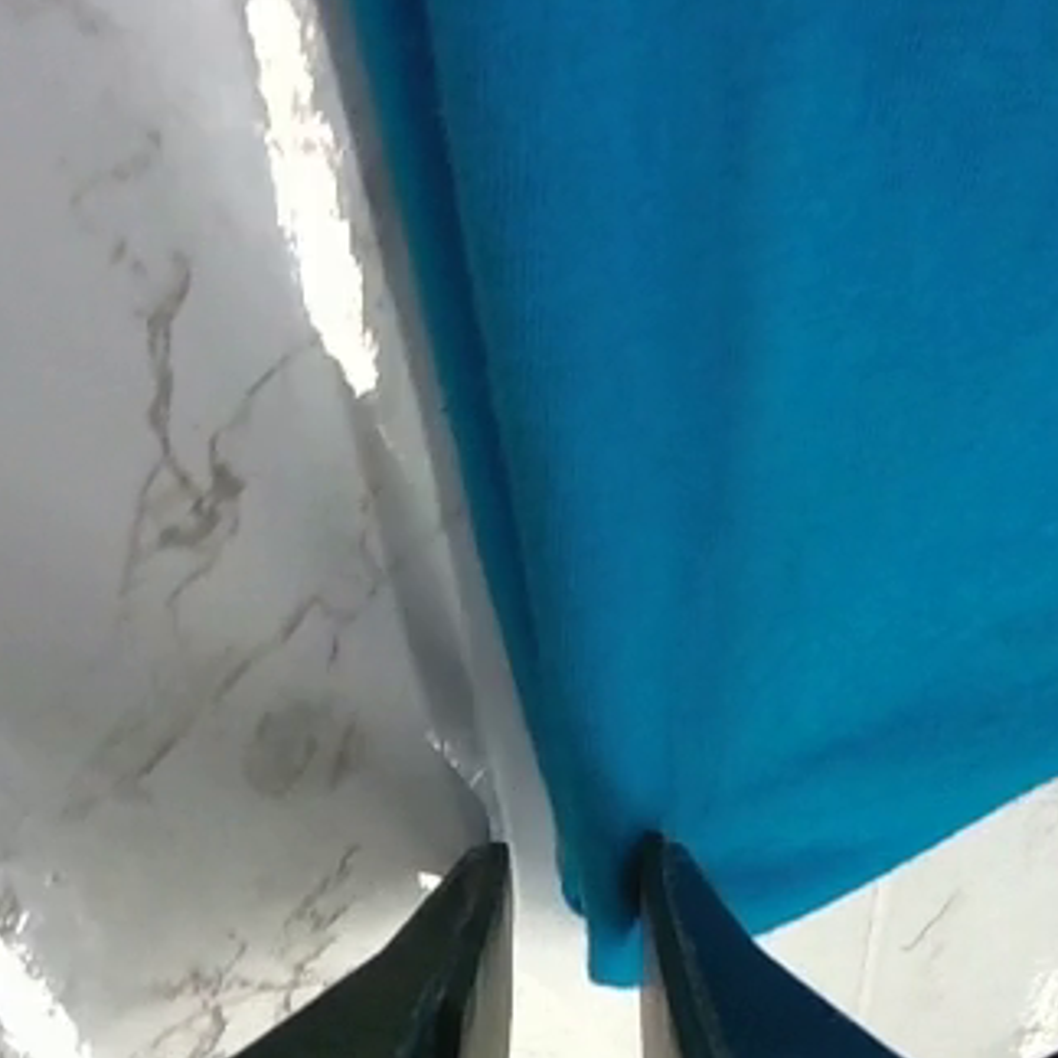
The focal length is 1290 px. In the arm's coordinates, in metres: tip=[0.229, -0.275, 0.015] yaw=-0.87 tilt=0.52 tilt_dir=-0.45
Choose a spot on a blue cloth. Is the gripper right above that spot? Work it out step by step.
Blue cloth: at (968, 334)
Where the gripper would land: (559, 863)
Error right in the picture ≈ 0.048 m
Error up in the picture ≈ 0.056 m
Picture right, in the arm's axes = (cos(yaw), sin(yaw)) = (cos(-0.87), sin(-0.87)) = (0.645, -0.764)
Picture up, in the arm's axes = (-sin(yaw), cos(yaw)) = (0.764, 0.645)
Move = error right · picture right + error up · picture up = 0.048 · (0.645, -0.764) + 0.056 · (0.764, 0.645) = (0.074, -0.001) m
Target = tip + move = (0.229, -0.275) + (0.074, -0.001) = (0.303, -0.276) m
Distance to move = √(0.074² + (-0.001)²) = 0.074 m
Lined up (within 0.02 m)? 0.074 ≥ 0.02, so no
